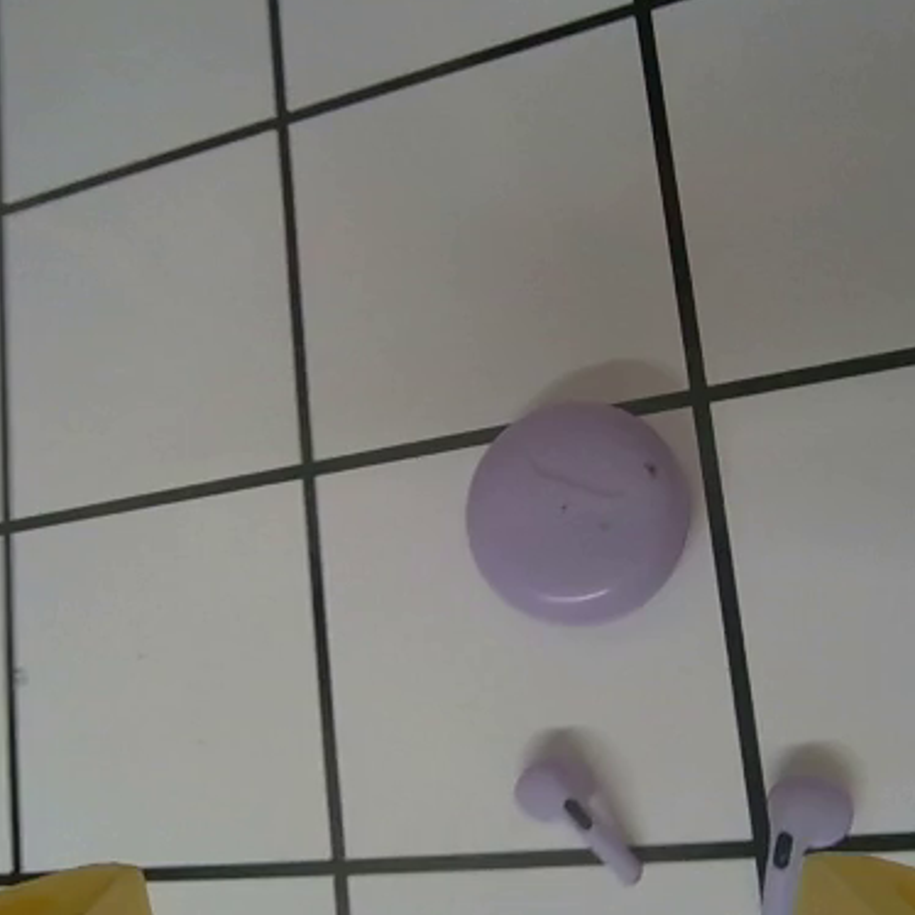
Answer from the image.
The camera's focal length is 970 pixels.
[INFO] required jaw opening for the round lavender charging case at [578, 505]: 4.8 centimeters
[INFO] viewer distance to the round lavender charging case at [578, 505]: 20.5 centimeters
